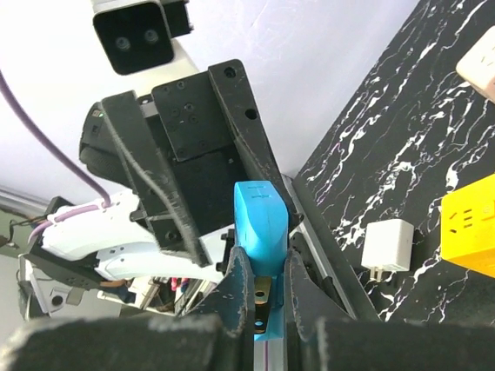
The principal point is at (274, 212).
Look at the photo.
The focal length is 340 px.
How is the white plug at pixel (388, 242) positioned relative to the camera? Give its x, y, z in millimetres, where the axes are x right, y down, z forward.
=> [134, 36, 401]
